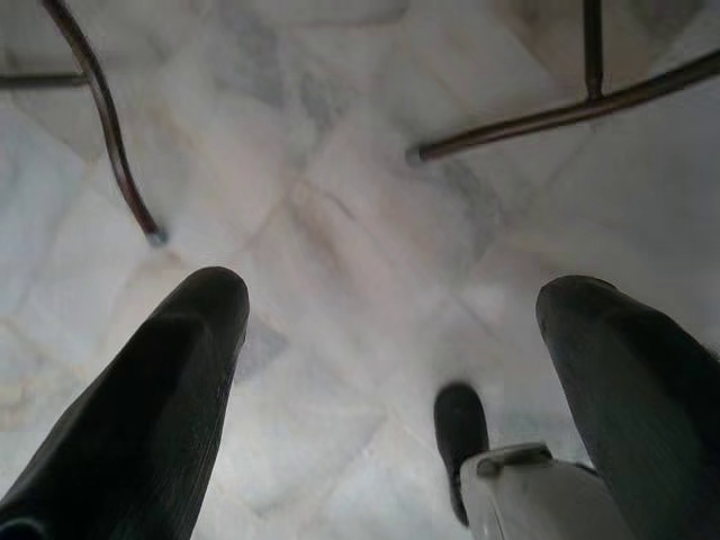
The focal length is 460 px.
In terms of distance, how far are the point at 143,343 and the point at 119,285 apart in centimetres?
69.1

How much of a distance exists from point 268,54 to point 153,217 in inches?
11.47

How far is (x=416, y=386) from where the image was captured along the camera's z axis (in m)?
0.63

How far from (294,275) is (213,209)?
0.15 m

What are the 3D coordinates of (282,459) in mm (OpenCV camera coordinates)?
(-113, 269, 646)

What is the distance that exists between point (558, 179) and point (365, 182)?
10.44 inches

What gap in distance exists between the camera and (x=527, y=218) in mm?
626

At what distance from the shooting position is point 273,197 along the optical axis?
0.66m

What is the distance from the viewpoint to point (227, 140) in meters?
0.67

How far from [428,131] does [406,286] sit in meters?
0.22

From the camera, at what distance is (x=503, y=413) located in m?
0.62

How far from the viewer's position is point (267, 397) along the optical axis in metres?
0.65

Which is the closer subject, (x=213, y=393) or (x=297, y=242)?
(x=213, y=393)

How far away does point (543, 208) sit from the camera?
62.4cm

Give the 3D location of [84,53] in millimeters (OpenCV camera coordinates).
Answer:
(-321, -249, 525)

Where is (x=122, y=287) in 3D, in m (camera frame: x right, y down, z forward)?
(-0.358, 0.027, 0.677)

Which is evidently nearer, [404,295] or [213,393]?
[213,393]

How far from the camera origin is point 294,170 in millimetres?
657

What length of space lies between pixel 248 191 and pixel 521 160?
0.39 meters

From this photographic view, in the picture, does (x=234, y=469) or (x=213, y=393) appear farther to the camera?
(x=234, y=469)

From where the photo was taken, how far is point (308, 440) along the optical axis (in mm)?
644
